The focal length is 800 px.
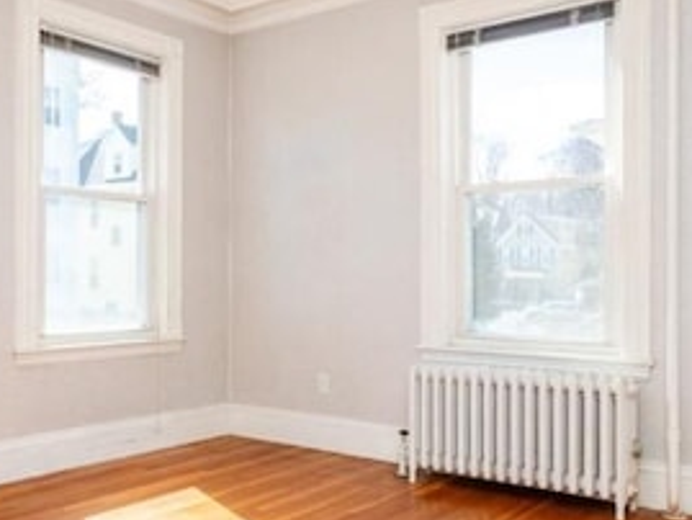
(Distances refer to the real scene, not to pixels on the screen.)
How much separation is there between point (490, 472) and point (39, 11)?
3291 mm

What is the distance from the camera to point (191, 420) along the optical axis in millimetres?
4987

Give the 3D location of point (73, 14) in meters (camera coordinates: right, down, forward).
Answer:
(-1.50, -1.35, 4.24)

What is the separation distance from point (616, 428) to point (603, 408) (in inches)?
4.0

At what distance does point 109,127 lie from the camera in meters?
4.57

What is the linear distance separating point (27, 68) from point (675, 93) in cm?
312

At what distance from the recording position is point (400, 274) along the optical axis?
4.65 metres

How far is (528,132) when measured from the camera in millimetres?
4304

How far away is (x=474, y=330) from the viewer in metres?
4.47

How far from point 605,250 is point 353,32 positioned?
1961 millimetres

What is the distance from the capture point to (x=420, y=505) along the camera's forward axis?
12.4ft

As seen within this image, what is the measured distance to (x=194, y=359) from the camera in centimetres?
505

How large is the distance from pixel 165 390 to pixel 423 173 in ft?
6.58

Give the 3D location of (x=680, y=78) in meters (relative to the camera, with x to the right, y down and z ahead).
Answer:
(1.47, -0.81, 3.82)

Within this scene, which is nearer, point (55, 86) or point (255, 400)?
point (55, 86)

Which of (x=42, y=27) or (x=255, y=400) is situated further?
(x=255, y=400)

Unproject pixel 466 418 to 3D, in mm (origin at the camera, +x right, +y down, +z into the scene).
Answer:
(583, 793, 4139)

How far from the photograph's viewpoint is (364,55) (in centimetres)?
480

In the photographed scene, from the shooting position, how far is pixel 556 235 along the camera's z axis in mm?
4211

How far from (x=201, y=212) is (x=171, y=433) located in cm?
141

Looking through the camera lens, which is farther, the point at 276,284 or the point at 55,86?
the point at 276,284
